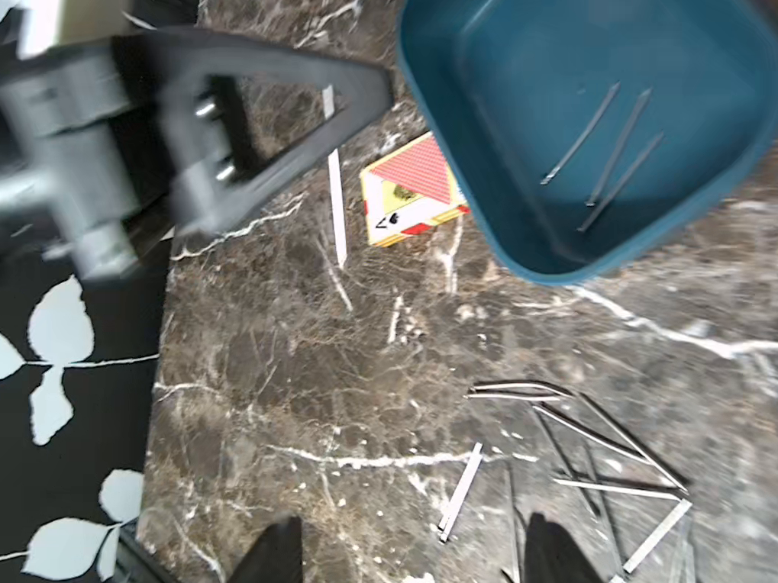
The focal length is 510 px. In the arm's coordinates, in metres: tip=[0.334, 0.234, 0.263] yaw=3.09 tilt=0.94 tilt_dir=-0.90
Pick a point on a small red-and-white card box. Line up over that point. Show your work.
Small red-and-white card box: pixel (414, 203)
Where the gripper would land: (717, 420)
Offset right in the image ~ -0.192 m
Offset up in the image ~ 0.141 m
Image right, in the arm's axes = (cos(yaw), sin(yaw)) = (cos(3.09), sin(3.09)) = (-0.999, 0.052)
Image up, in the arm's axes = (-sin(yaw), cos(yaw)) = (-0.052, -0.999)
Move = offset right * image right + offset up * image up = -0.192 * (-0.999, 0.052) + 0.141 * (-0.052, -0.999) = (0.184, -0.151) m
Target = tip + move = (0.334, 0.234) + (0.184, -0.151) = (0.518, 0.083) m
Distance to move = sqrt(0.184**2 + (-0.151)**2) = 0.238 m
Lined up before the move (within 0.02 m)? 0.238 >= 0.02, so no
